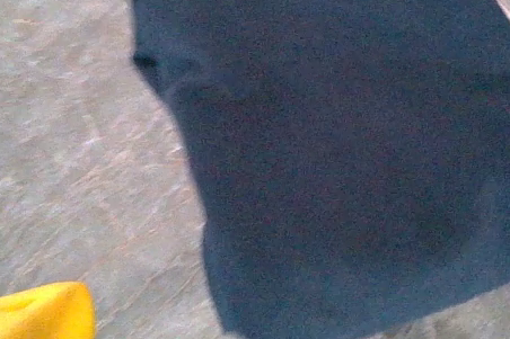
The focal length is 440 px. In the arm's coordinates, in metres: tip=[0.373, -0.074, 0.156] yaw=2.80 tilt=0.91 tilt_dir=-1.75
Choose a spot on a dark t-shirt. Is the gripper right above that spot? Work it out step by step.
Dark t-shirt: pixel (390, 160)
Spot straight below the gripper: (354, 319)
Offset right in the picture: about 0.018 m
Offset up in the picture: about 0.060 m
Picture right, in the arm's axes = (cos(yaw), sin(yaw)) = (cos(2.80), sin(2.80)) = (-0.942, 0.335)
Picture up, in the arm's axes = (-sin(yaw), cos(yaw)) = (-0.335, -0.942)
Move = offset right * picture right + offset up * picture up = 0.018 * (-0.942, 0.335) + 0.060 * (-0.335, -0.942) = (-0.037, -0.050) m
Goal = tip + move = (0.373, -0.074) + (-0.037, -0.050) = (0.336, -0.124) m
Distance to move = sqrt((-0.037)^2 + (-0.050)^2) = 0.062 m
Lined up (within 0.02 m)? 0.062 >= 0.02, so no
